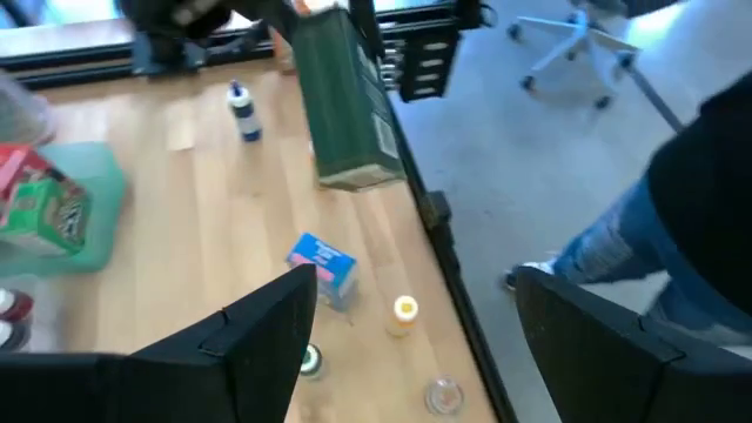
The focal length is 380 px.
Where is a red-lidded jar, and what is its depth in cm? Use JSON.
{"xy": [17, 301], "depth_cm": 43.3}
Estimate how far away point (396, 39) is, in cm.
80.5
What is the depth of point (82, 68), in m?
0.696
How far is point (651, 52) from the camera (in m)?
2.149
